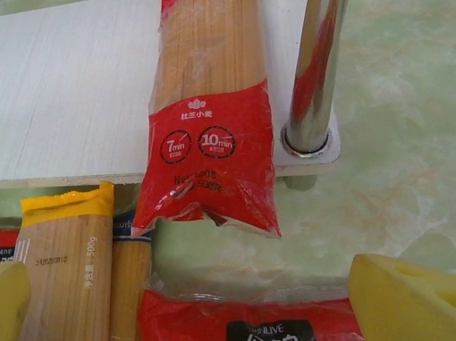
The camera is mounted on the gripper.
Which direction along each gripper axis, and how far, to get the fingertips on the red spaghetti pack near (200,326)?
0.9cm to the right, 11.3cm down, 6.9cm forward.

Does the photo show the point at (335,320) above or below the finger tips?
Below.

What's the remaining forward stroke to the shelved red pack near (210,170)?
9.3cm.

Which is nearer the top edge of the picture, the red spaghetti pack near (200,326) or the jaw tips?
The jaw tips.

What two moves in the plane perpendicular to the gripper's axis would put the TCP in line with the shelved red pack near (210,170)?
1.3cm to the right, 2.1cm down.

